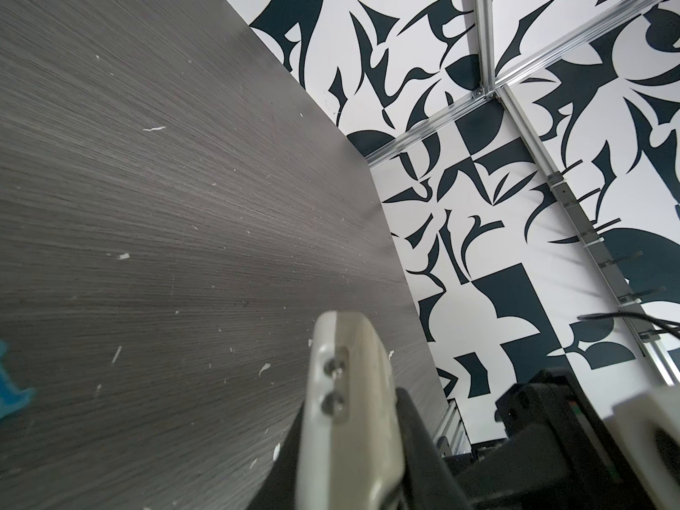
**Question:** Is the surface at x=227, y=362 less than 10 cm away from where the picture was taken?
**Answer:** Nope.

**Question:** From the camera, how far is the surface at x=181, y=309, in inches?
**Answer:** It's 8.3 in away.

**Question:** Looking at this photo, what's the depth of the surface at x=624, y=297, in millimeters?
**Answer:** Approximately 601 mm.

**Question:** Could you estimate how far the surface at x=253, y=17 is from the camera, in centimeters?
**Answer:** 51.0 cm or so.

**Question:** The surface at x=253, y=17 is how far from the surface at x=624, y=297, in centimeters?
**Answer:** It's about 92.9 cm.

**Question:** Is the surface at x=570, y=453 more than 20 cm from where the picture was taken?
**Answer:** Nope.

